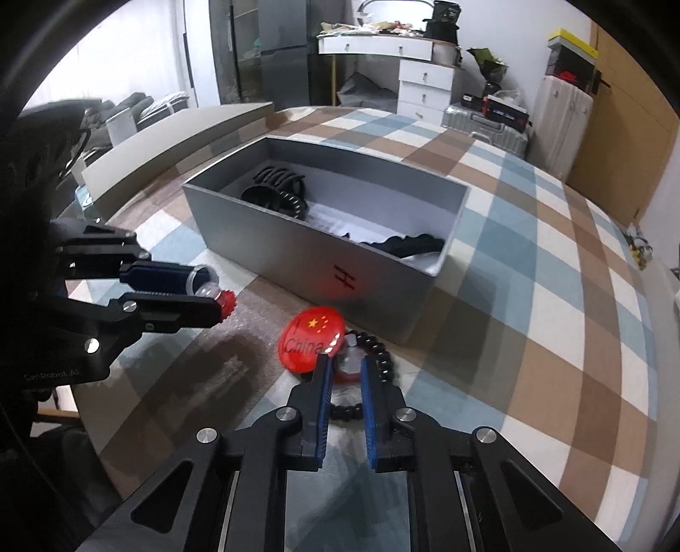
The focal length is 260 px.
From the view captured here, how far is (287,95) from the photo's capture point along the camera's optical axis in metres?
1.615

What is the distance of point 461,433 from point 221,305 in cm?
12.3

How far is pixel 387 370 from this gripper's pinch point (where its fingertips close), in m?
0.022

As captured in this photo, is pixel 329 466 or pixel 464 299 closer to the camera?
pixel 329 466

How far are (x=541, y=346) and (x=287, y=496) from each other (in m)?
0.191

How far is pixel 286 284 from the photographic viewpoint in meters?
0.170

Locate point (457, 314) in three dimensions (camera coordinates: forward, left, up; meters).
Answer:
(0.168, -0.075, -0.013)

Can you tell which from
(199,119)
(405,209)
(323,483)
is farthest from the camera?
(199,119)

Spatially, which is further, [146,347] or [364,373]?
[146,347]

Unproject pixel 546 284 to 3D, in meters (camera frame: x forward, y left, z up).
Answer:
(0.188, -0.181, 0.010)

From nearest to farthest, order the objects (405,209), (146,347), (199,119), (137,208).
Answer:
(146,347), (405,209), (137,208), (199,119)

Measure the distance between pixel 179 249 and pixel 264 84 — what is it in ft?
7.506

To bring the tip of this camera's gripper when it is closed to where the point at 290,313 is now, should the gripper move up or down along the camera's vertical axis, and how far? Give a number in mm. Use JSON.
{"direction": "up", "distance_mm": 25}

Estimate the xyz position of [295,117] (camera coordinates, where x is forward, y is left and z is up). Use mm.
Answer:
(434, 106, 360)

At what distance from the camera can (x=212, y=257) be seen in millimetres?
196

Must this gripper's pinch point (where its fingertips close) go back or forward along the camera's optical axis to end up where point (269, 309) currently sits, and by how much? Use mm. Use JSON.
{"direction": "forward", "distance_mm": 38}

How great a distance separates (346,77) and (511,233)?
2.258 meters

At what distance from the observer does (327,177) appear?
207mm

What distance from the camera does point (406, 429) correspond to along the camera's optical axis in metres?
0.074

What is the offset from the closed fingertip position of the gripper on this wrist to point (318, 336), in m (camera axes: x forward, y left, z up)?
(0.010, 0.017, 0.014)

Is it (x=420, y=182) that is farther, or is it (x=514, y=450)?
(x=420, y=182)

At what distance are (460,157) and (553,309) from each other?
0.280 meters

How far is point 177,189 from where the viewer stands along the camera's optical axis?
27.0cm

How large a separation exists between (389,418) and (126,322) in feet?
0.372

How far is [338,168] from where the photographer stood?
0.195 m

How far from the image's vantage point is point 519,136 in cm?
91.1

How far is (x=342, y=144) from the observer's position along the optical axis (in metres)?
0.339
